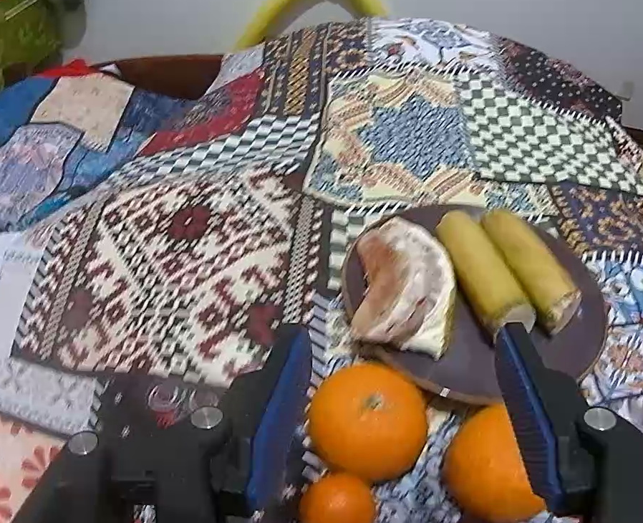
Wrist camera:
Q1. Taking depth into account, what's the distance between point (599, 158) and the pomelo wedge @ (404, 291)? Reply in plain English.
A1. Measured point to point, point (599, 158) and the pomelo wedge @ (404, 291) are 36.2 cm apart.

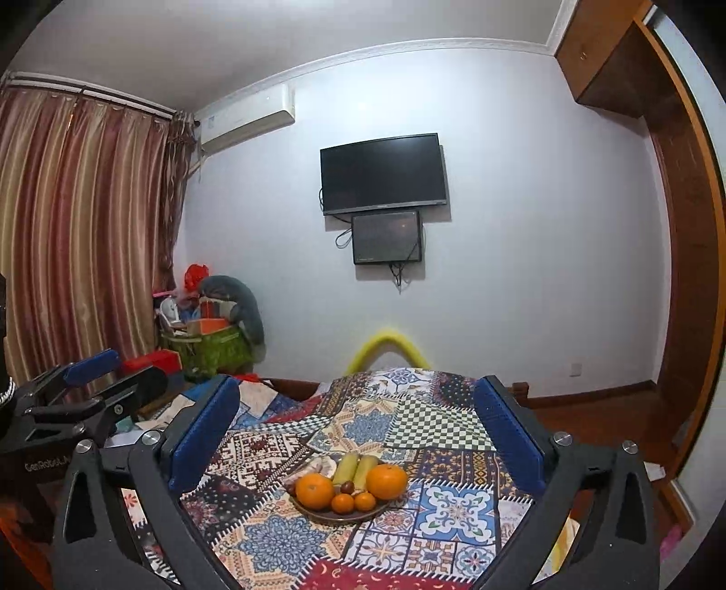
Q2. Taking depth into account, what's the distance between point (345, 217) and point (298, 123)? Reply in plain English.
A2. Measured point to point, point (345, 217) and point (298, 123) are 80.4 cm apart.

